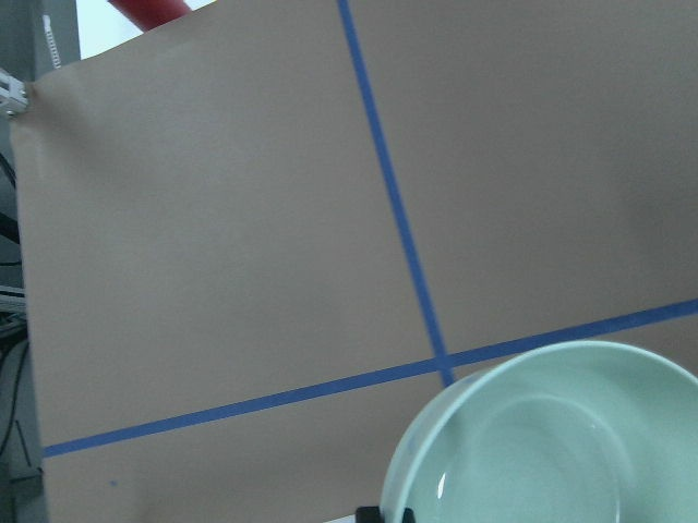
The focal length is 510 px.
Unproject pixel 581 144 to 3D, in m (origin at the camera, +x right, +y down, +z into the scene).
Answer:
(0.176, -0.091, 0.383)

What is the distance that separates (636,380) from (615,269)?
18.4cm

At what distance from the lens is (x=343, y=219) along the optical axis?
435 mm

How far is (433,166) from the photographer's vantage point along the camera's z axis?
1.368 feet

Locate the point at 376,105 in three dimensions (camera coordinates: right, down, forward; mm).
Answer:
(24, -139, 442)

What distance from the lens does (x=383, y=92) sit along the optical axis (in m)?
0.442

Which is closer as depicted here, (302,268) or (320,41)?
(302,268)

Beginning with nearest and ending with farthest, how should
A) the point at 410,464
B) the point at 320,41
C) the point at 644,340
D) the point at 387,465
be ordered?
1. the point at 410,464
2. the point at 644,340
3. the point at 387,465
4. the point at 320,41

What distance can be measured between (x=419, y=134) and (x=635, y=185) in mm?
168

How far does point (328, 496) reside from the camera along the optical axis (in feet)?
1.315

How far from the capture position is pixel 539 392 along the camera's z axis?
0.215 m

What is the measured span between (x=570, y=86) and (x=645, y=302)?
172 mm

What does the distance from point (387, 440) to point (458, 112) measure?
0.270 meters

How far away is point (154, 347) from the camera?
1.553ft

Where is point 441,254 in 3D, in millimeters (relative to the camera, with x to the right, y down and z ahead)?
(73, -8, 404)

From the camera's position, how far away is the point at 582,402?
21.4 centimetres

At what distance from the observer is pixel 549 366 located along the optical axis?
20.8cm

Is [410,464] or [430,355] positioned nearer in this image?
[410,464]

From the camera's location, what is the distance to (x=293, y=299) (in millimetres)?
437

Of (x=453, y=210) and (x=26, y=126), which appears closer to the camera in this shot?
(x=453, y=210)

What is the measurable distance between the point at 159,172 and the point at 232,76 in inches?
4.67

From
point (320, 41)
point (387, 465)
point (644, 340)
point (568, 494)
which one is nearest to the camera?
point (568, 494)

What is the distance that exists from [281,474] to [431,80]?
352 mm
